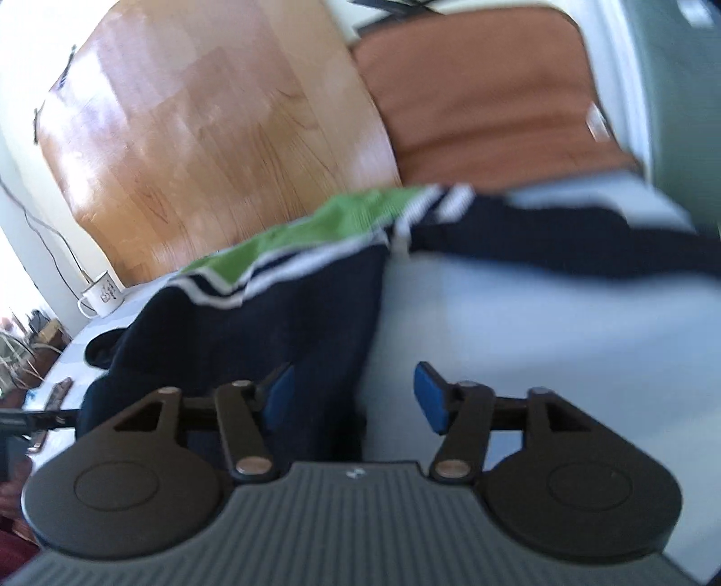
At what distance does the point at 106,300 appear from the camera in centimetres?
62.8

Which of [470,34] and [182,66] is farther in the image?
[182,66]

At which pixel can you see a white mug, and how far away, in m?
(101, 297), 0.617 m

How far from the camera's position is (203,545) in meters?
0.035

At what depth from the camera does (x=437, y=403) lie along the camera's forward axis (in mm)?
93

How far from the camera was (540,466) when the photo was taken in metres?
0.052

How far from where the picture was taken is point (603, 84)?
306mm

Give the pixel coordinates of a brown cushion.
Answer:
(487, 90)

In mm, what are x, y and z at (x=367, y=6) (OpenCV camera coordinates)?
(18, -406, 345)

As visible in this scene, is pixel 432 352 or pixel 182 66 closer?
pixel 432 352

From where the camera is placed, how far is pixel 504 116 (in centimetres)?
40.4

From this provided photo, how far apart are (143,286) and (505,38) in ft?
2.786

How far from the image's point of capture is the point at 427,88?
0.401 metres

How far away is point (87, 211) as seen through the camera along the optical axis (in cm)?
55.5

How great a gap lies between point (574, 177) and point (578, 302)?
0.210 metres

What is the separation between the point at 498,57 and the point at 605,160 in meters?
0.208

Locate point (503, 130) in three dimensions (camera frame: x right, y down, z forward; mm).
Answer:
(217, -238, 414)

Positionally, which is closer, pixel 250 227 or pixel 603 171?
pixel 603 171

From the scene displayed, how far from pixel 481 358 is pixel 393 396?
58mm
